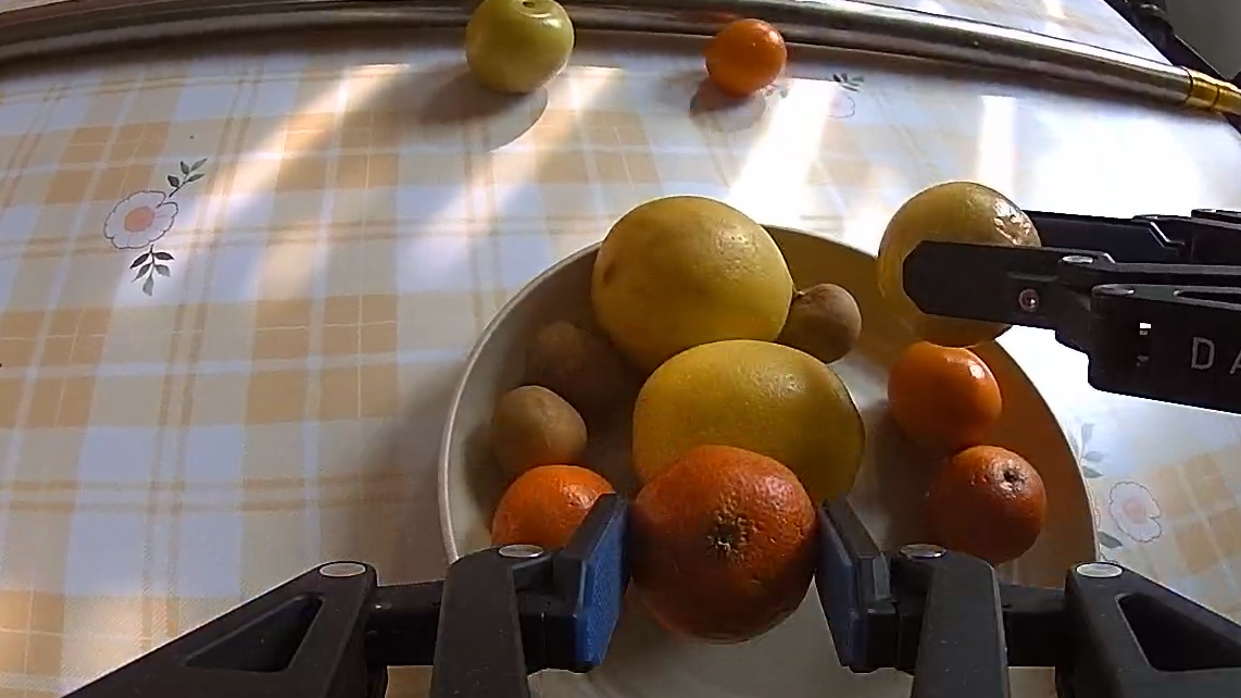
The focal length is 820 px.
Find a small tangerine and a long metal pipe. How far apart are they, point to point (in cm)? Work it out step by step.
Small tangerine: at (746, 58), depth ≈ 36.0 cm
Long metal pipe: at (213, 7), depth ≈ 30.5 cm
Difference across the image ≈ 24.9 cm
Depth difference = 36.0 - 30.5 = 5.5 cm
Total distance = √(difference across the image² + depth difference²) = √(24.9² + 5.5²) = 25.5 cm
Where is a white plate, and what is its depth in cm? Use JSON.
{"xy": [468, 393], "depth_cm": 21.0}
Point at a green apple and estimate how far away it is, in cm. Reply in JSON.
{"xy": [519, 39], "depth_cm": 31.5}
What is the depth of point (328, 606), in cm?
8.4
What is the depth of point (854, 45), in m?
0.428
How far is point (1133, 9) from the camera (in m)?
0.825
